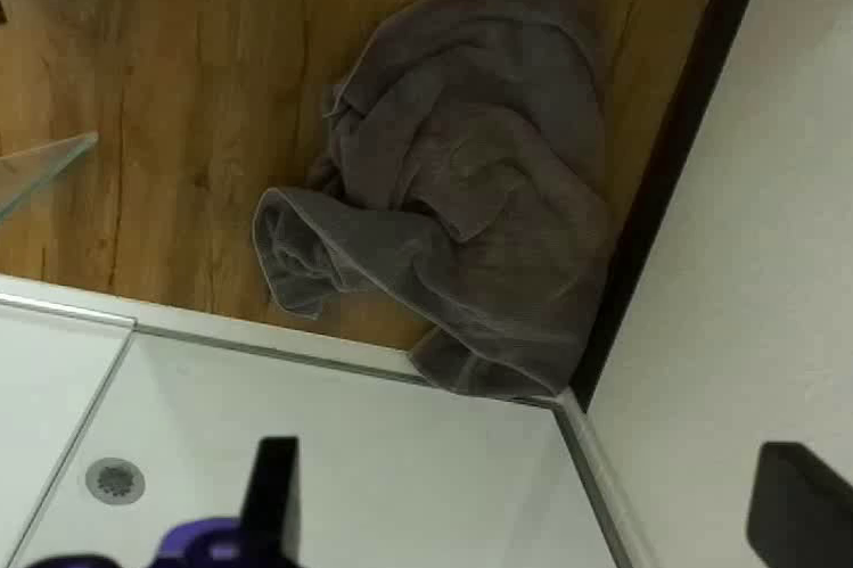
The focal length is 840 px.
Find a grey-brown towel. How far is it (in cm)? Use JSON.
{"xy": [491, 207], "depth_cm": 131.8}
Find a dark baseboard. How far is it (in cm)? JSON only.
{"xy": [661, 186], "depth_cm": 133.1}
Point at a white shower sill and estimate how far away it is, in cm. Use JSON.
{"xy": [240, 332], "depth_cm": 146.6}
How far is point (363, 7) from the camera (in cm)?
119.8
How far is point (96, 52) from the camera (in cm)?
121.6
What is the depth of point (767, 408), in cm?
92.9
